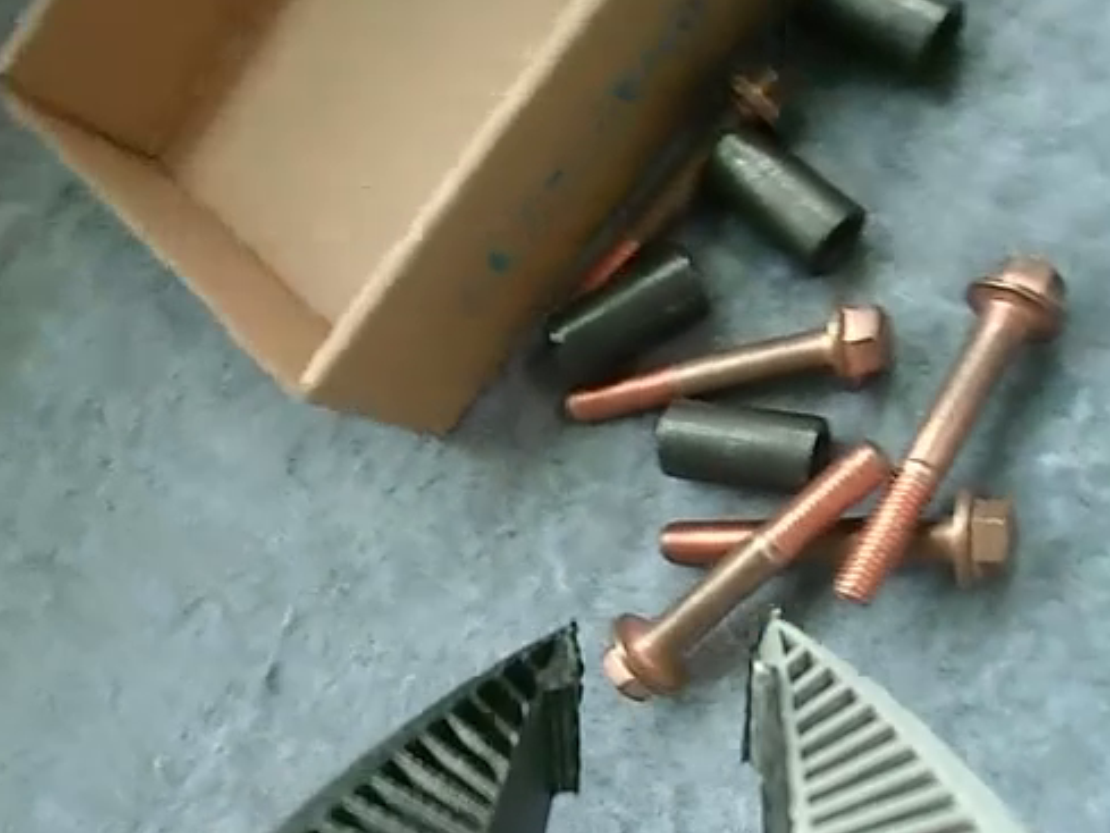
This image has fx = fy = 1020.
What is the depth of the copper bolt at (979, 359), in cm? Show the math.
True span ≈ 6.3 cm
Edges: (859, 535), (1046, 262)
Span in pixels = √((1046 - 859)² + (535 - 262)²) = 331 px
Depth = focal length × true span / span in pixels = 1020 × 6.3 / 331 = 19.4 cm
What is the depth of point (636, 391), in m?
0.234
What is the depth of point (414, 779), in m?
0.101
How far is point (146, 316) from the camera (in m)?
0.311
